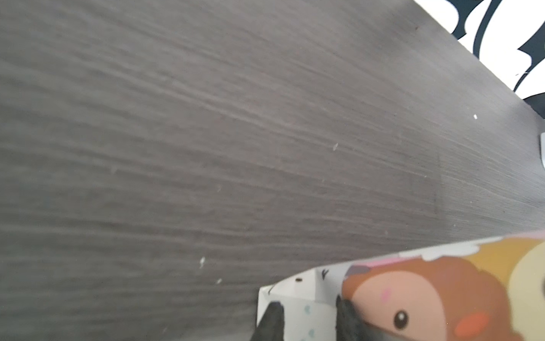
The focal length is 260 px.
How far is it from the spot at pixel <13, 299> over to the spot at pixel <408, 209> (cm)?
23 centimeters
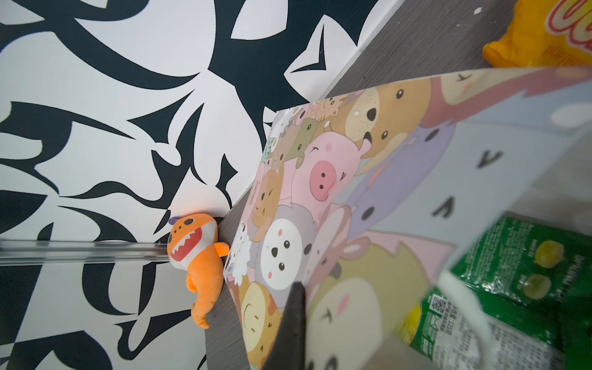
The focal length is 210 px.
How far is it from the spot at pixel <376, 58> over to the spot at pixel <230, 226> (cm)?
45 centimeters
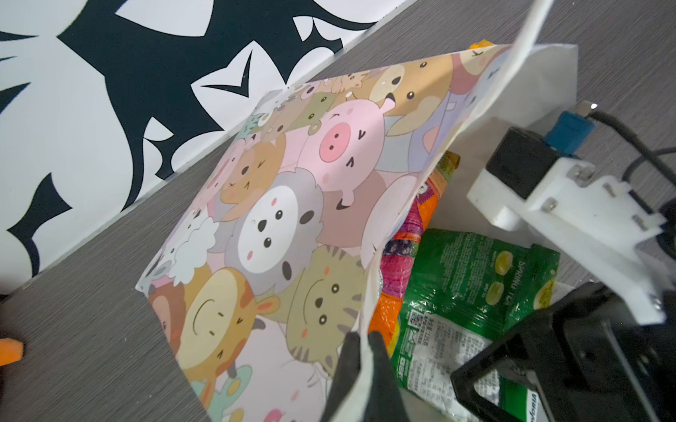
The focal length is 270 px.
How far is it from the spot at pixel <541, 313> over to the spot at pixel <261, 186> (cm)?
18 centimeters
